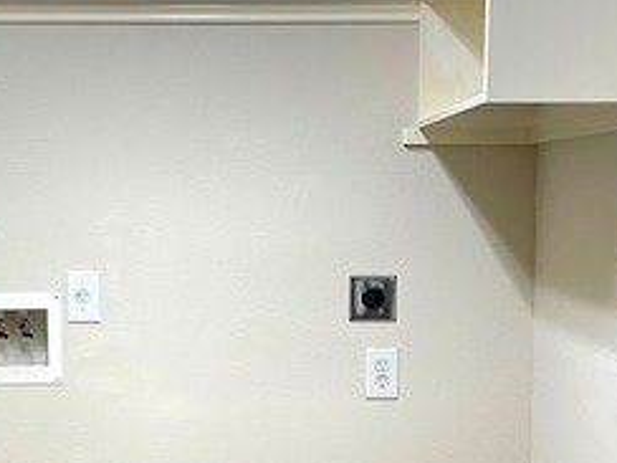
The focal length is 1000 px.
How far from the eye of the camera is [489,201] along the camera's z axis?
2.42m

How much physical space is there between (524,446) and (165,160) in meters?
1.11

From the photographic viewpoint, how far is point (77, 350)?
2378 mm

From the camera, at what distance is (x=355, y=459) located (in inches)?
95.4

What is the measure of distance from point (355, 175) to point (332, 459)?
687 mm

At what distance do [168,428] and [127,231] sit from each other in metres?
0.49

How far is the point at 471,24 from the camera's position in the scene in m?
2.39

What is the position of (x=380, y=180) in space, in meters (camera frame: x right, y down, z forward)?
(0.17, -0.12, 2.41)

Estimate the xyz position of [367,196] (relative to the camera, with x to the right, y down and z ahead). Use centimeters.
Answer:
(14, -8, 241)

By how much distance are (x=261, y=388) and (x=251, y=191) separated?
0.48 meters

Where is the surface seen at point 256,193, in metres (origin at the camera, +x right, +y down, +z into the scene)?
(-0.13, -0.09, 2.40)

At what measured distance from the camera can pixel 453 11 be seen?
2.38m

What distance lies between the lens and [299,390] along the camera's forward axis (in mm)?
2413

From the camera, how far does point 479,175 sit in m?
2.41

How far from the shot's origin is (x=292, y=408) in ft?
7.92

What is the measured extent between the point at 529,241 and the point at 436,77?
0.45m

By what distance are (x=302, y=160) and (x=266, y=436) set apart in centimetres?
67

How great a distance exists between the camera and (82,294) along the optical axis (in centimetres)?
237
